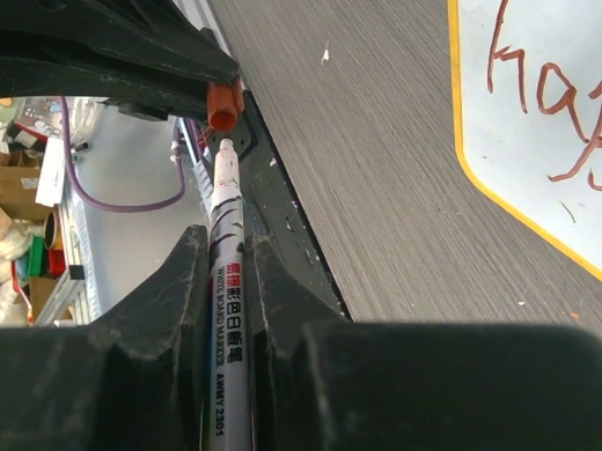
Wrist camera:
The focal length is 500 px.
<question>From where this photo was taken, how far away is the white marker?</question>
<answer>16 centimetres.</answer>
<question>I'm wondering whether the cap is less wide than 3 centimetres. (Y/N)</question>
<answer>Y.</answer>
